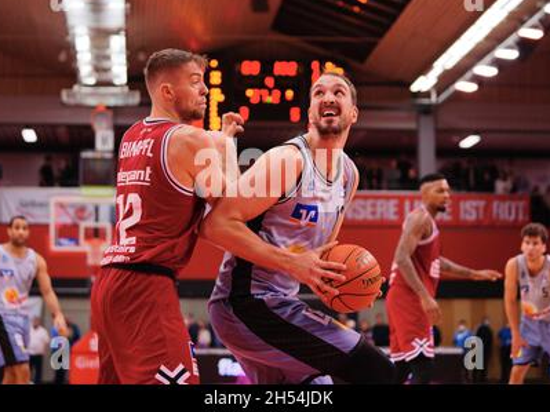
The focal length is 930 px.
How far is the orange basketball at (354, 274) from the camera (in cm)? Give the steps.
Edge pixels: (350, 243), (350, 313)
Physical span ≈ 32.2 cm
Apparent span = 313 - 243 = 70 px
Depth = focal length * physical span / apparent span = 930 * 32.2 / 70 = 427.8 cm
